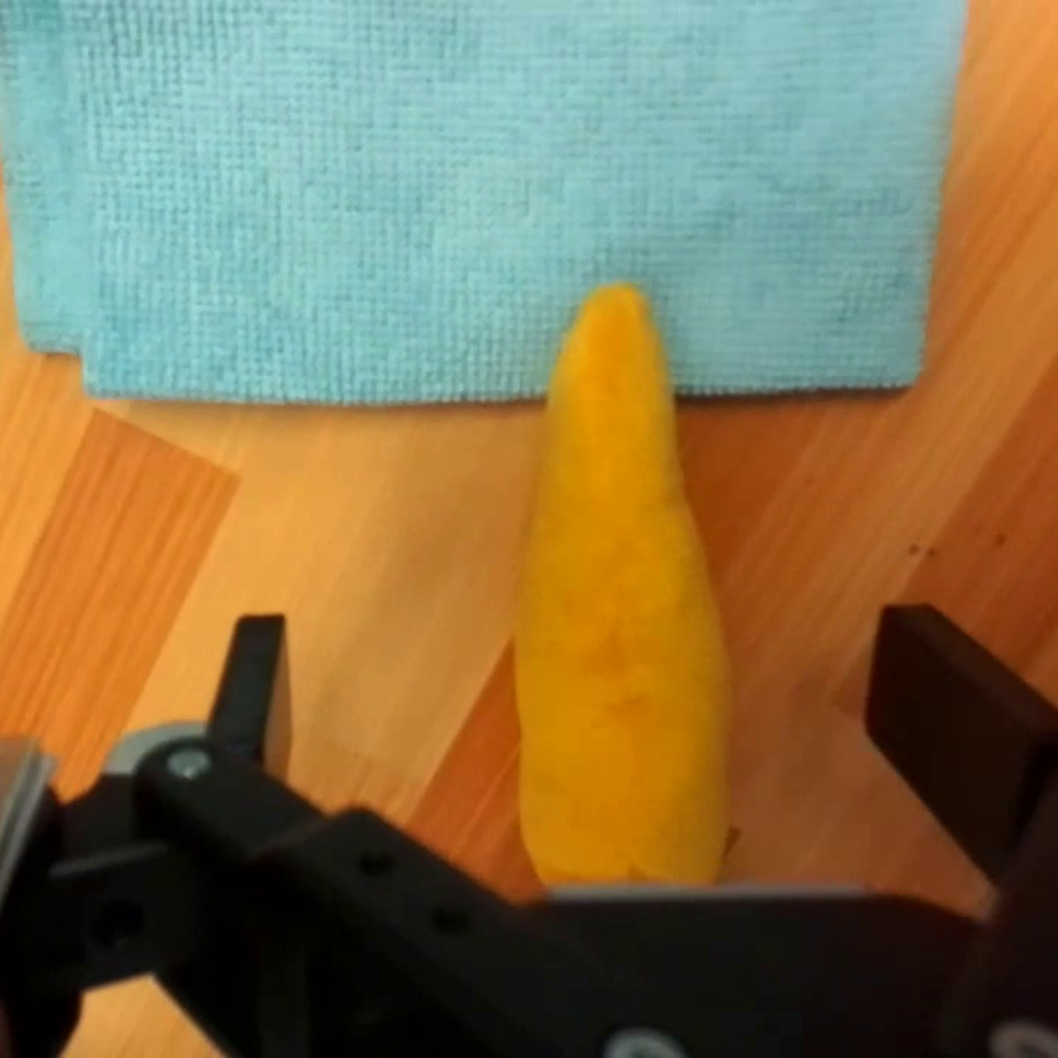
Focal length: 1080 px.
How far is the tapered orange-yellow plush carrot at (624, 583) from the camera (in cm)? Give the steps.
Actual span ≈ 3.1 cm
Endpoints: (523, 585), (711, 583)
Apparent span = sqrt((711 - 523)^2 + (585 - 583)^2) = 188 px
Depth = focal length * actual span / apparent span = 1080 * 3.1 / 188 = 17.8 cm
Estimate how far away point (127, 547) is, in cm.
21.0
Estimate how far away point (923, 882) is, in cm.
21.7
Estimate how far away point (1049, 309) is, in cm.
18.9
